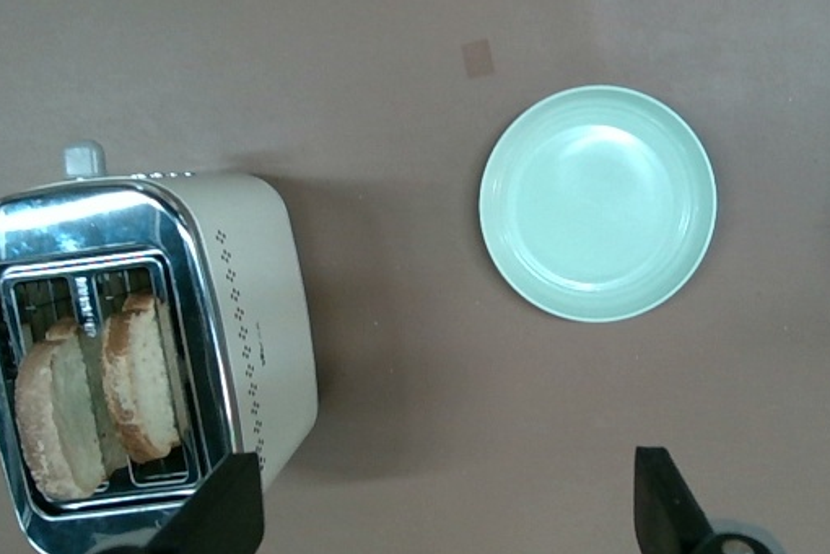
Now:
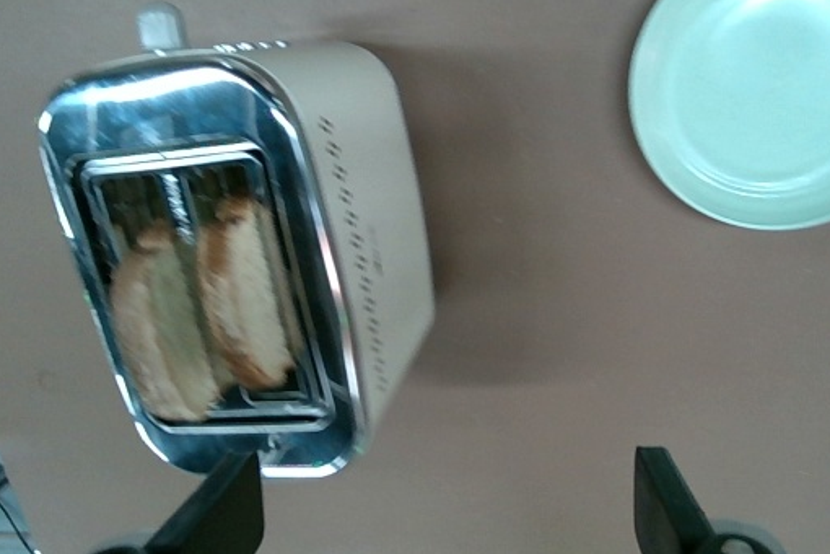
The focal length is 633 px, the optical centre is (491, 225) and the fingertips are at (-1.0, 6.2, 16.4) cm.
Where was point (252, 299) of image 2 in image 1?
[147, 379]
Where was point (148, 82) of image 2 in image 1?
[70, 201]
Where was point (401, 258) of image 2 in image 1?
[284, 351]
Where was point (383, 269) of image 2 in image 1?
[266, 359]
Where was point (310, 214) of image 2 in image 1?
[203, 308]
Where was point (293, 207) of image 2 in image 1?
[189, 303]
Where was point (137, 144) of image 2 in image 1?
[55, 251]
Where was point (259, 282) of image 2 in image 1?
[154, 366]
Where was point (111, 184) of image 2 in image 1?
[23, 288]
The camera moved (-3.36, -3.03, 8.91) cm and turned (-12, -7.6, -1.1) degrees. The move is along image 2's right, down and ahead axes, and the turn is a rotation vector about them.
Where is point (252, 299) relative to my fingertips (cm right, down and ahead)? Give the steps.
Same point in image 1: (147, 379)
Lens distortion: small
Corrected for the turn = (147, 379) rotated by (12, 7.6, 1.1) degrees = (255, 233)
Shift in y = 233 - 299 = -66 px
Pixels from centre = 233 - 225 = 8 px
Depth = (focal length · move down - pixels from centre · move ahead) / shift = (633 · (-3.03) - 8 · 8.91) / (-66) = (-1917.99 - 71.28) / (-66) = -1989.27 / (-66) = 30.1 cm
Right of the camera = (x - centre x) · depth / focal length = (252 - 491) · 30.1 / 633 = -11.4 cm
Down from the camera = (y - centre y) · depth / focal length = (299 - 225) · 30.1 / 633 = 3.5 cm
Offset = (right, down, depth) - fingertips = (-11.4, 3.5, 30.1) - (-1.0, 6.2, 16.4) = (-10.4, -2.7, 13.7) cm
If I closed now, would that point be between the fingertips? no
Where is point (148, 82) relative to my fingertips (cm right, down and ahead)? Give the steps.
Same point in image 1: (70, 201)
Lens distortion: small, but the point shifts too little to triangulate reliably
Depth by eye ≈ 30.6 cm
Right of the camera ≈ -16.8 cm
Down from the camera ≈ -7.0 cm
Offset = (right, down, depth) - fingertips = (-16.8, -7.0, 30.6) - (-1.0, 6.2, 16.4) = (-15.8, -13.2, 14.2) cm
If I closed now, would that point be between the fingertips? no
